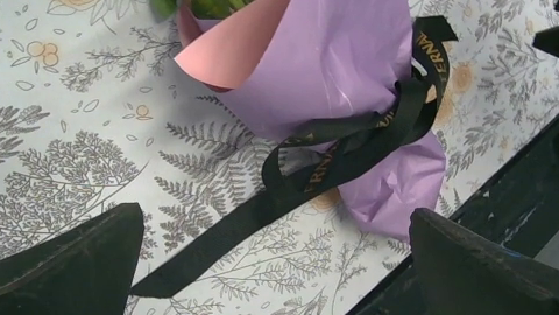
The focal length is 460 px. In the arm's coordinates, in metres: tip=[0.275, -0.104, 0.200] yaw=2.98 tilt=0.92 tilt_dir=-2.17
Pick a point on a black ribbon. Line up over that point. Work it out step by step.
Black ribbon: at (363, 139)
Where the gripper would land: (143, 169)
Offset right in the image ≈ 0.125 m
Offset up in the image ≈ 0.021 m
Image right, in the arm's axes = (cos(yaw), sin(yaw)) = (cos(2.98), sin(2.98)) = (-0.987, 0.161)
Image up, in the arm's axes = (-sin(yaw), cos(yaw)) = (-0.161, -0.987)
Move = offset right × image right + offset up × image up = 0.125 × (-0.987, 0.161) + 0.021 × (-0.161, -0.987) = (-0.127, -0.001) m
Target = tip + move = (0.275, -0.104) + (-0.127, -0.001) = (0.148, -0.105) m
Length of the move = √((-0.127)² + (-0.001)²) = 0.127 m
Lined up before the move (within 0.02 m)? 0.127 ≥ 0.02, so no
